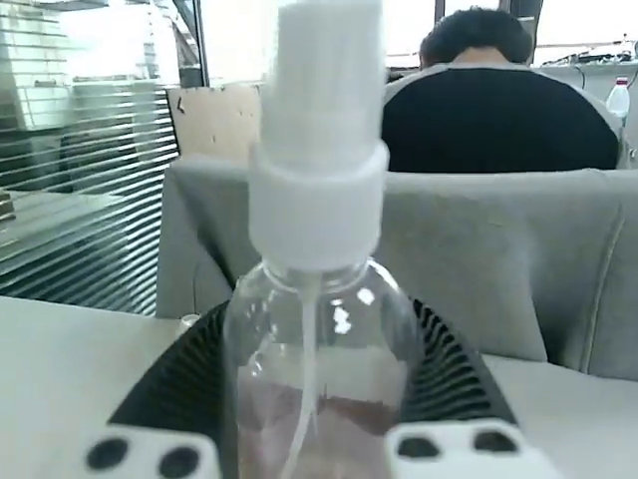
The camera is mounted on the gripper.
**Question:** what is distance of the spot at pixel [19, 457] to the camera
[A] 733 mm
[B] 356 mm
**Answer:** [B] 356 mm

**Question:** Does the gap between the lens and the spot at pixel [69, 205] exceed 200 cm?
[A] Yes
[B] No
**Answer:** [B] No

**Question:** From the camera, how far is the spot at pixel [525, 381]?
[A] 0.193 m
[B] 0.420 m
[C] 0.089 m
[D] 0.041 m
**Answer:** [B] 0.420 m

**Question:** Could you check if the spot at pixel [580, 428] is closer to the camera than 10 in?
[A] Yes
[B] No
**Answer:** [B] No

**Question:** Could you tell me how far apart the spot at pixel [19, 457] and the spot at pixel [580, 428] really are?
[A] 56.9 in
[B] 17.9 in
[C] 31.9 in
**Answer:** [B] 17.9 in

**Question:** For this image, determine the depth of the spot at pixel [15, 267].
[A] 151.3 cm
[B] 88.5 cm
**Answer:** [B] 88.5 cm

